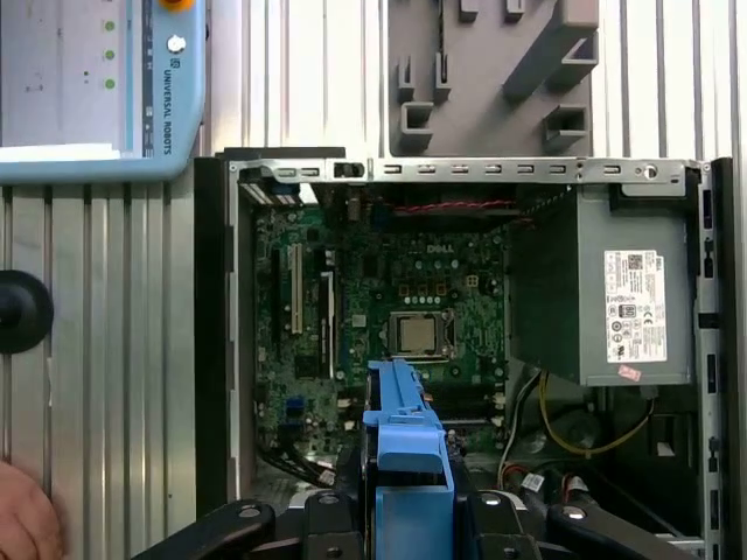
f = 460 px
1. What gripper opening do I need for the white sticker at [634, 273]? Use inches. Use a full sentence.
The breadth of the white sticker at [634, 273] is about 1.6 inches.
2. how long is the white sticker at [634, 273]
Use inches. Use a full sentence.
The physical length of the white sticker at [634, 273] comes to roughly 3.0 inches.
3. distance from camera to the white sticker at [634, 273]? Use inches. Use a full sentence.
From the viewpoint of this photo, the white sticker at [634, 273] is 12.5 inches away.
